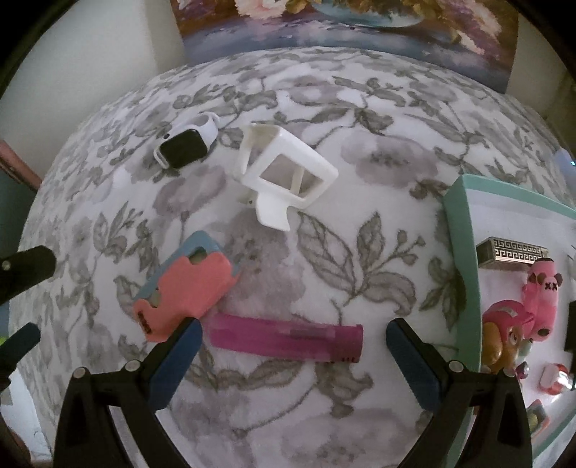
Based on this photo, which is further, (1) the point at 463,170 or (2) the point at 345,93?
(2) the point at 345,93

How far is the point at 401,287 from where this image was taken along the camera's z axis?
0.113 meters

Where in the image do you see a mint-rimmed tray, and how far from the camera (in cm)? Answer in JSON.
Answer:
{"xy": [463, 259], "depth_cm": 9.8}

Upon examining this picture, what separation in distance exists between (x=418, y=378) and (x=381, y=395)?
38 mm

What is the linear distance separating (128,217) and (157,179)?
0.044m

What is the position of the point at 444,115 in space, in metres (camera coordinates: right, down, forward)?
(0.157, -0.142, 0.153)

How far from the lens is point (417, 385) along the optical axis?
68 millimetres

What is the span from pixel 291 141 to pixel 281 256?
0.210ft

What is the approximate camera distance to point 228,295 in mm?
124

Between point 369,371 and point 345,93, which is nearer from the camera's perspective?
point 369,371

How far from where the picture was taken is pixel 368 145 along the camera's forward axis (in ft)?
0.478

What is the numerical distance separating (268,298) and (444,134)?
0.203m

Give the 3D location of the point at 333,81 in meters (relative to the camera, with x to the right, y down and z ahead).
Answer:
(0.044, -0.185, 0.182)

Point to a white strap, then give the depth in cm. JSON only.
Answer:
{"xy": [185, 146], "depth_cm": 14.8}

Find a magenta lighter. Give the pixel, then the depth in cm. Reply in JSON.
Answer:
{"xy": [288, 337], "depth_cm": 10.3}

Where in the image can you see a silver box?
(511, 254)

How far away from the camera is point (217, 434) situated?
0.096m

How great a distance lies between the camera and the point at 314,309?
4.58 inches

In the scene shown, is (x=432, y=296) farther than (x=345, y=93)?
No

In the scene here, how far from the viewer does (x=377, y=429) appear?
0.089 m

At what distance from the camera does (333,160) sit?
0.145 m
